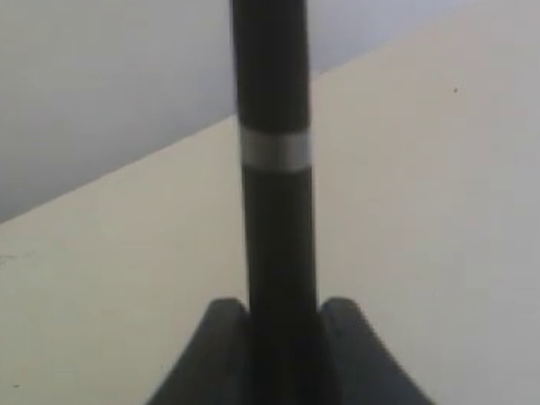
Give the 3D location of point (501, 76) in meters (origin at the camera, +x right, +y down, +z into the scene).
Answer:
(0.147, -0.080, 0.475)

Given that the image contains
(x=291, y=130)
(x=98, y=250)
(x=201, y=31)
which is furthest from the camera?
(x=201, y=31)

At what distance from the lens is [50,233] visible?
0.514 m

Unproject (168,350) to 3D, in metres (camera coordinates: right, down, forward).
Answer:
(-0.057, 0.082, 0.423)

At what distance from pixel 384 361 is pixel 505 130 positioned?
0.378m

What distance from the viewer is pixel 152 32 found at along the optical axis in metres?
0.539

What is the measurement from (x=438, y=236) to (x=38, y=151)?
323 millimetres

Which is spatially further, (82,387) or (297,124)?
(82,387)

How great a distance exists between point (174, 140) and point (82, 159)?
0.241 feet

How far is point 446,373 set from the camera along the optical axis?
36.4 cm

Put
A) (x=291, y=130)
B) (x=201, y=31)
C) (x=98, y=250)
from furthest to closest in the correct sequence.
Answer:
(x=201, y=31) → (x=98, y=250) → (x=291, y=130)

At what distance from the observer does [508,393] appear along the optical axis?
1.146 ft

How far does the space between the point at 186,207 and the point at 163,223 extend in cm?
1.8

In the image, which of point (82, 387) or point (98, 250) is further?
point (98, 250)

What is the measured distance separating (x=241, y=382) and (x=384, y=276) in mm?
317

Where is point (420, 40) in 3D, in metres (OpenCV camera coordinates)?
(0.106, -0.114, 0.523)

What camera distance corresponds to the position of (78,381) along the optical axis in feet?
1.409

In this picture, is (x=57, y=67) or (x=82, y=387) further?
(x=57, y=67)

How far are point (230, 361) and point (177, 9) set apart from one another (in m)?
0.466

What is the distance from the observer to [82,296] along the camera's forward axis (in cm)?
46.9

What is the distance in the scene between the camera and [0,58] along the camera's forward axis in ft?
1.704

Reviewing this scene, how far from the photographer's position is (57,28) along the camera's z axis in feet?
1.691

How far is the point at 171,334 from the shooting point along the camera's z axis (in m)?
0.430
